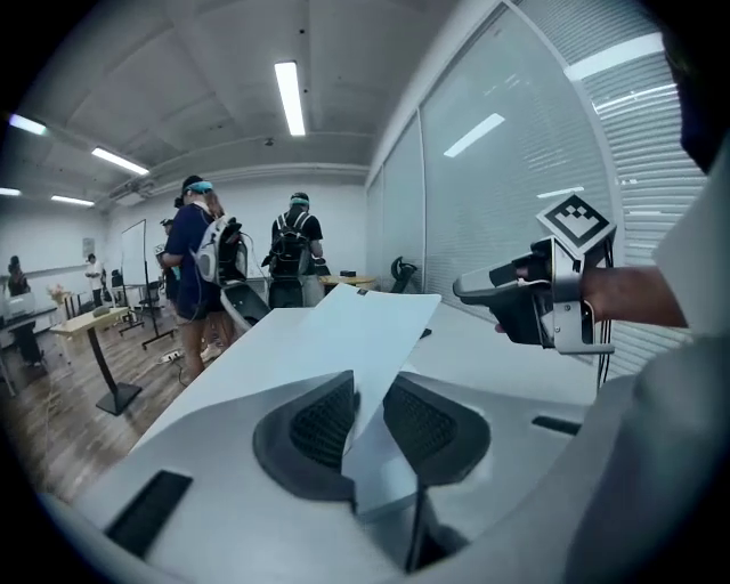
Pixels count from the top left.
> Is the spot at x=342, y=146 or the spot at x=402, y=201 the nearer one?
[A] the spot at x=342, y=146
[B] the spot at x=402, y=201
B
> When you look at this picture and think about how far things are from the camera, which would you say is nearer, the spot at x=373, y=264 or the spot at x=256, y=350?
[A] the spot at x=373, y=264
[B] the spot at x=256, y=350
B
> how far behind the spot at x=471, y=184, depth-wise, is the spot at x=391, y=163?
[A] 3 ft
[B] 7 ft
A
